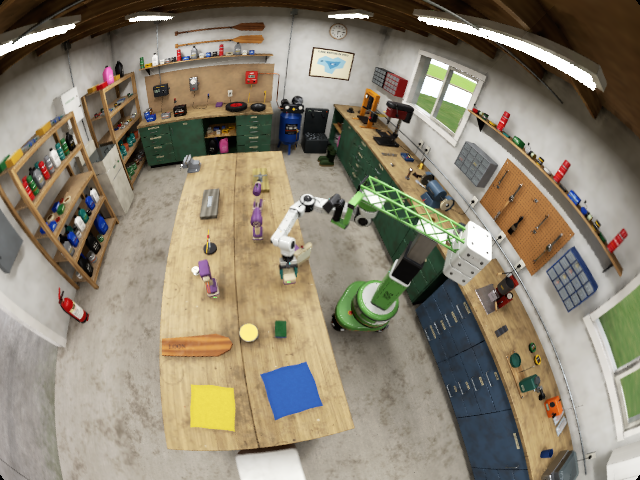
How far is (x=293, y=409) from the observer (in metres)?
1.00

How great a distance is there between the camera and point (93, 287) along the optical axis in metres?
1.88

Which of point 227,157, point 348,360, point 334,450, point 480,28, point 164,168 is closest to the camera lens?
point 480,28

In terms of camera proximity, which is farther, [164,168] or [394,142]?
[164,168]

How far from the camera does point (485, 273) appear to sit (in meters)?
1.80

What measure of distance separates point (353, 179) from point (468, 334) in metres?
2.73

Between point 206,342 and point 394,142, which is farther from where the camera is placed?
point 394,142

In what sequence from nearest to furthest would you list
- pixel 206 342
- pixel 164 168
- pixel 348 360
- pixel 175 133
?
pixel 206 342
pixel 348 360
pixel 175 133
pixel 164 168

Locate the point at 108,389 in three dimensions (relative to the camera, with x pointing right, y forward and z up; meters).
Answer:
(-2.035, 1.322, -1.438)

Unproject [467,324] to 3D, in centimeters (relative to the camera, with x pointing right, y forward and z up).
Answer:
(121.8, 163.0, -69.8)

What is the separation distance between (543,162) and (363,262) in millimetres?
2241

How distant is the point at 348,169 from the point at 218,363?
3370 mm

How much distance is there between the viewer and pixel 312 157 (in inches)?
165.78

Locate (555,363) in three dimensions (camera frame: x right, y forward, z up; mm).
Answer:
(2091, 1167, -1097)

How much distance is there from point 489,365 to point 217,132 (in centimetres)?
455.4

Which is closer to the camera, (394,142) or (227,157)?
(227,157)

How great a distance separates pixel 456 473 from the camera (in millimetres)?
1262

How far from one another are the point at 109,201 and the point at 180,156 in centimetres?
144.9

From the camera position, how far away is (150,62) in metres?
2.40

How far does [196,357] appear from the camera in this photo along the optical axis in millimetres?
1078

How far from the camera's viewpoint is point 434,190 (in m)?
2.15

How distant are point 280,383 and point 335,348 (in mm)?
1125

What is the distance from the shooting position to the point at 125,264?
7.298ft
